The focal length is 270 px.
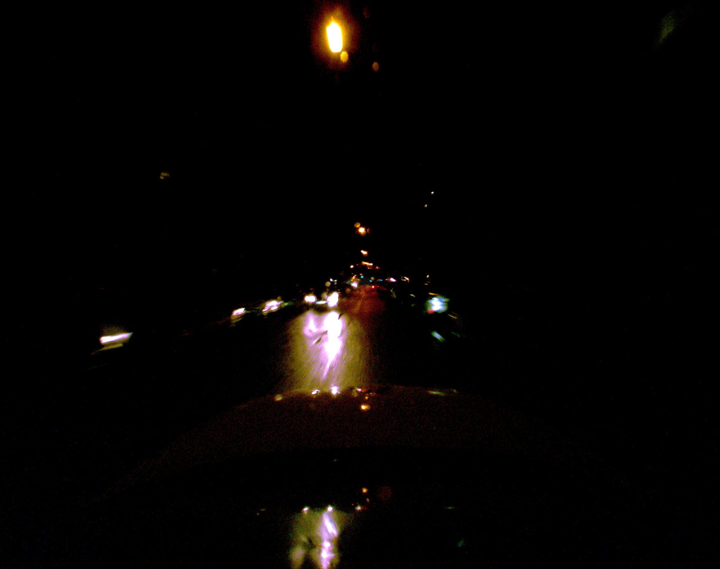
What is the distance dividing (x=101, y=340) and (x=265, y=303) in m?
8.43

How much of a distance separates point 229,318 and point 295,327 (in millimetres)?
2714

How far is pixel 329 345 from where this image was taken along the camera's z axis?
6726mm

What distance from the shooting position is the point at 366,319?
1151 centimetres

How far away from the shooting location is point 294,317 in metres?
12.3

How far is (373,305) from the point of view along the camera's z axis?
19407mm

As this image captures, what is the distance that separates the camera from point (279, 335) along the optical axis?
26.3 feet

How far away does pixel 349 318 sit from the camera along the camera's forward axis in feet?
39.1

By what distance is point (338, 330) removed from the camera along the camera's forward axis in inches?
357

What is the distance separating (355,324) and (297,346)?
3.96m

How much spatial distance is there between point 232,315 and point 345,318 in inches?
179

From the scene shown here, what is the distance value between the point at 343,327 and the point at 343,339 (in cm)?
218

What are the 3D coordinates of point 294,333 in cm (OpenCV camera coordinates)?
(-217, 154, 828)

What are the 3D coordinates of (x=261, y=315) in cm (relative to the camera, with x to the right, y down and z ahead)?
(-502, 155, 1305)

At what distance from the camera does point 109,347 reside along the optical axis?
5.11 metres

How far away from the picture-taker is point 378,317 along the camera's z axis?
12.4 meters

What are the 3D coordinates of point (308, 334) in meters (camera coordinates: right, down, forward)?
(-1.69, 1.51, 7.99)
